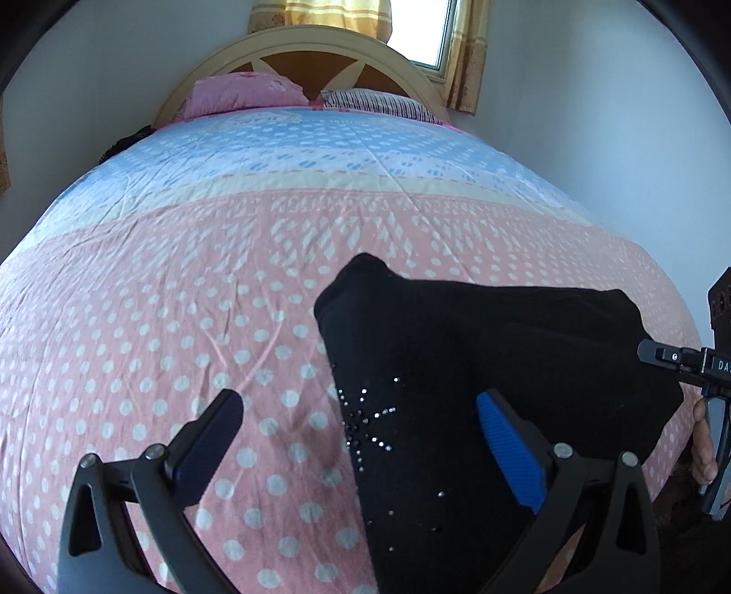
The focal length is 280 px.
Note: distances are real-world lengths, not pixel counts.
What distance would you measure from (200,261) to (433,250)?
0.685 feet

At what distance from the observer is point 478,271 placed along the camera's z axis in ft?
0.78

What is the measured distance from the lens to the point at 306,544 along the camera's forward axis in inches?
3.40

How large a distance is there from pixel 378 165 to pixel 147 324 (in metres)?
0.42

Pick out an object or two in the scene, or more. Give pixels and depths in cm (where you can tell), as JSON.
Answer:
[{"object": "curved headboard", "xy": [293, 50]}, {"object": "black pants", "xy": [480, 366]}, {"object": "pink pillow", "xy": [242, 92], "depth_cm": 88.6}, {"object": "striped pillow", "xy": [379, 103], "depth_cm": 115.0}, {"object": "bed", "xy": [229, 283], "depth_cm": 19.2}]

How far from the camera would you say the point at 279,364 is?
0.496ft

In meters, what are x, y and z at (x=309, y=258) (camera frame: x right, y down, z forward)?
(-0.039, -0.043, 0.223)

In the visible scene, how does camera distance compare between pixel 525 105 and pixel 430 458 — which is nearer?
pixel 430 458

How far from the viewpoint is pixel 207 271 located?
0.20m

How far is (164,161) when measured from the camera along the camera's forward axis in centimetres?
41.4

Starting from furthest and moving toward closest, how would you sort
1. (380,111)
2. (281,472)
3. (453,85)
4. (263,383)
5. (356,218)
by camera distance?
(453,85), (380,111), (356,218), (263,383), (281,472)

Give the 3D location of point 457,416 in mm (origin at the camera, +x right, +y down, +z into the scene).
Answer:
(43, 45, 108)

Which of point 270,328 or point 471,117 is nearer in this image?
point 270,328

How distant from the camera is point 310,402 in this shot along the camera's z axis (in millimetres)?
137

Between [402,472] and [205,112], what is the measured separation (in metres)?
1.42

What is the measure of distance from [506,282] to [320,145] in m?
0.46

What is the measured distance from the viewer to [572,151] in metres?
1.18

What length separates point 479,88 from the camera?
1317 millimetres
